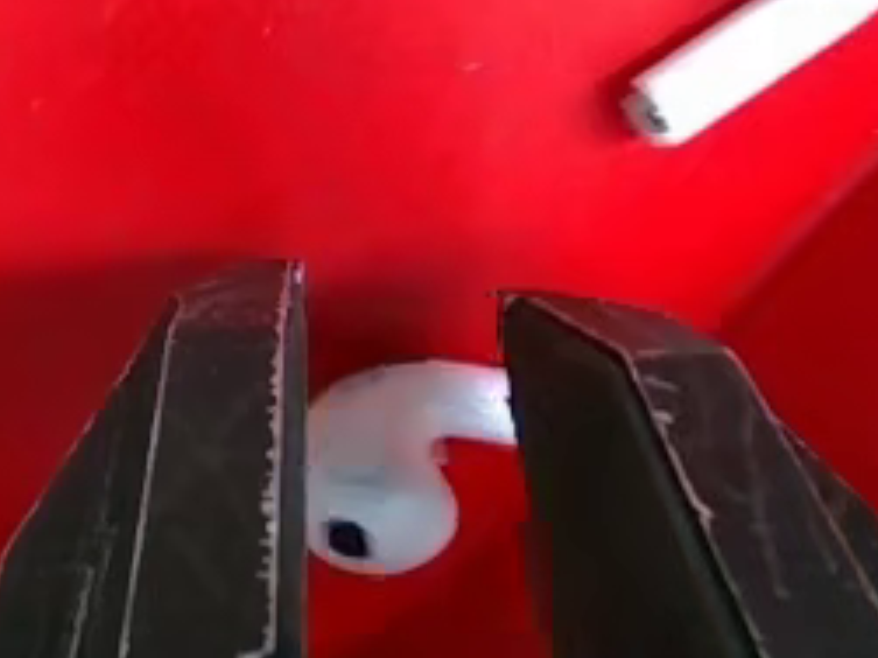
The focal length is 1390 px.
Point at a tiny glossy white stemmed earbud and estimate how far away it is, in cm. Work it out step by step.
Position in the image: (379, 502)
Opposite edges: (411, 365), (411, 568)
Apparent size = 568 − 365 = 203 px
Actual size ≈ 1.6 cm
Distance = focal length × actual size ÷ apparent size = 1390 × 1.6 ÷ 203 = 11.0 cm
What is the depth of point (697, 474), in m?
0.071
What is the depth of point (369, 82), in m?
0.104
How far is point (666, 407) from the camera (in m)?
0.076
